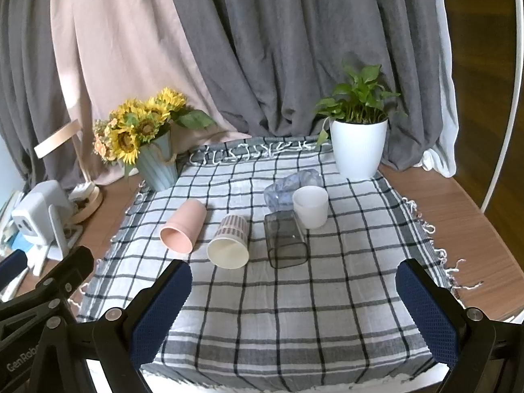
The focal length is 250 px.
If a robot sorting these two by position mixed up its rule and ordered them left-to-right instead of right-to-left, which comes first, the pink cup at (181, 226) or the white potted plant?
the pink cup
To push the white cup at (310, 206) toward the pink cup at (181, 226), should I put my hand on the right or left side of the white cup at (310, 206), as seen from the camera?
right
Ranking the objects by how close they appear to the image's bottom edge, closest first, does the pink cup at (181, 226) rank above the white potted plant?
yes
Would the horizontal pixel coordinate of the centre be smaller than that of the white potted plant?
yes
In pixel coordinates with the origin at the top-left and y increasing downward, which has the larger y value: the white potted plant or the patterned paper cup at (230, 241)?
the patterned paper cup
